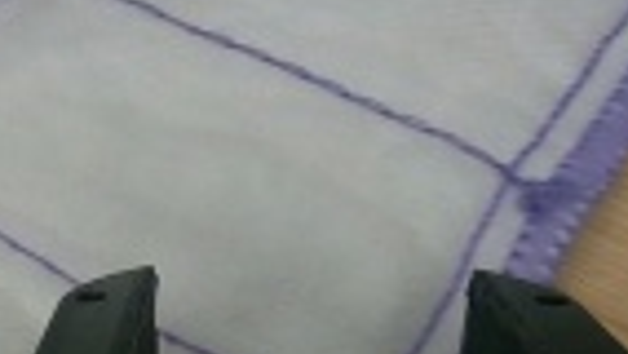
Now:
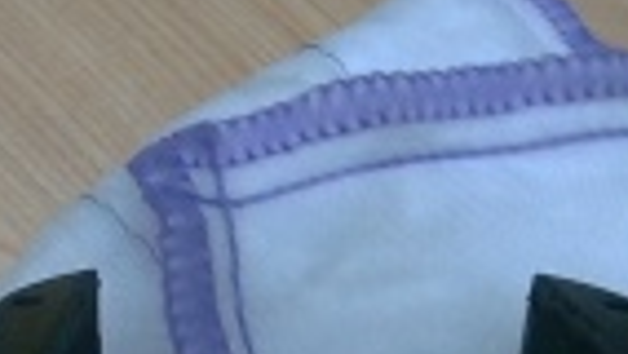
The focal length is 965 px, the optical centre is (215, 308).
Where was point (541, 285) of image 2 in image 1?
on the gripper
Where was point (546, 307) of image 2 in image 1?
on the gripper
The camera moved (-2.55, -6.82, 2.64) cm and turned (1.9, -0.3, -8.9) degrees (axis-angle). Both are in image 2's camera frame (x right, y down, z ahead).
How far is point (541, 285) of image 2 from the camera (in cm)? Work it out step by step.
Same point in image 1: it moves with the camera, so can't triangulate
Depth by eye ≈ 9.2 cm
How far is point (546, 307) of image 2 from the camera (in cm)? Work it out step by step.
Same point in image 1: it moves with the camera, so can't triangulate
Depth by eye ≈ 9.0 cm
